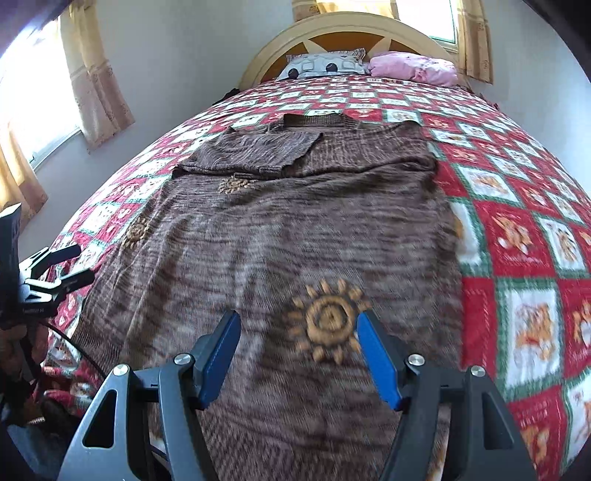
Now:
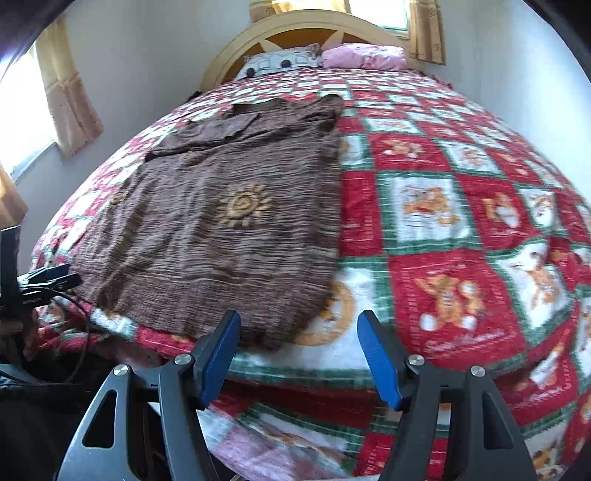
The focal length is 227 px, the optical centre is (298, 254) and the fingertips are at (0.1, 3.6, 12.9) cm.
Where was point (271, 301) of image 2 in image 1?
out of view
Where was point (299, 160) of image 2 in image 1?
[408, 248]
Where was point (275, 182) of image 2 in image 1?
[377, 285]
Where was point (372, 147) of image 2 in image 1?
[486, 231]
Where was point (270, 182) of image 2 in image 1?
[369, 284]
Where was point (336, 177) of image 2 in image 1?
[457, 291]
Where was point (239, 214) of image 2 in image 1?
[327, 339]
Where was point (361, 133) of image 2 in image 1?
[466, 199]
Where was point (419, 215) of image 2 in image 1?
[527, 350]
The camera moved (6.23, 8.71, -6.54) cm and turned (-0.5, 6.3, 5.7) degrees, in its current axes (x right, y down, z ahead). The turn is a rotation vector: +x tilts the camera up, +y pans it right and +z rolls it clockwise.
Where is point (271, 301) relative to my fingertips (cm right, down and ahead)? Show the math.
Same point in image 1: out of view, so can't triangulate
Estimated depth: about 13.2 cm
Right of the camera = (x - centre x) * depth / focal length = (271 - 298) * 13.2 / 227 = -1.6 cm
Down from the camera = (y - centre y) * depth / focal length = (301 - 254) * 13.2 / 227 = 2.7 cm
From the fingertips = (right, down, depth) - fingertips = (-1.6, 2.7, 13.2) - (0.1, 3.6, 12.9) = (-1.7, -0.9, 0.3) cm
Between the fingers? yes
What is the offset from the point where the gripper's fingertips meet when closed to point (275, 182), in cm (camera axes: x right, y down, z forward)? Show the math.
Same point in image 1: (377, 285)
Lens distortion: small
Without the rotation = (377, 285) rotated by (0.5, -6.3, -5.7) degrees = (352, 276)
Parallax in y = 276 - 182 = 94 px
Pixels from centre = 276 - 254 = 22 px
Depth = (focal length * move down - pixels from centre * move ahead) / parallax = (227 * 8.71 - 22 * (-6.54)) / 94 = (1977.17 - (-143.88)) / 94 = 2121.05 / 94 = 22.6 cm
Right of the camera: about -2.3 cm
Down from the camera: about -7.4 cm
From the fingertips = (right, down, depth) - fingertips = (-2.3, -7.4, 22.6) - (0.1, 3.6, 12.9) = (-2.4, -11.0, 9.7) cm
Between the fingers? no
